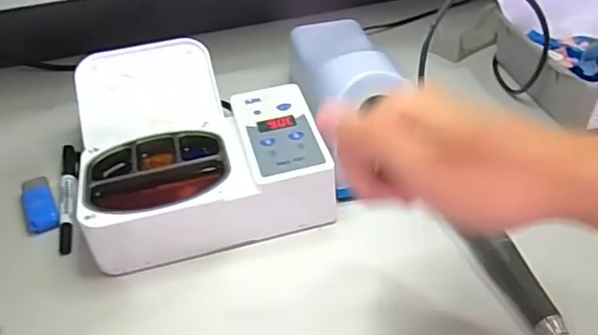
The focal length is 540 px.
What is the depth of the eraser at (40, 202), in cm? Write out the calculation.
Opposite edges: (31, 178), (44, 232)
True size across the view: about 4.7 cm
Size in the image = sqrt((44 - 31)^2 + (232 - 178)^2) = 56 px
Distance = focal length * true size / size in the image = 540 * 4.7 / 56 = 45.3 cm
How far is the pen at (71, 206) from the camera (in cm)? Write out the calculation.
Opposite edges: (71, 145), (63, 255)
True size across the view: about 9.7 cm
Size in the image = sqrt((71 - 63)^2 + (255 - 145)^2) = 110 px
Distance = focal length * true size / size in the image = 540 * 9.7 / 110 = 47.6 cm
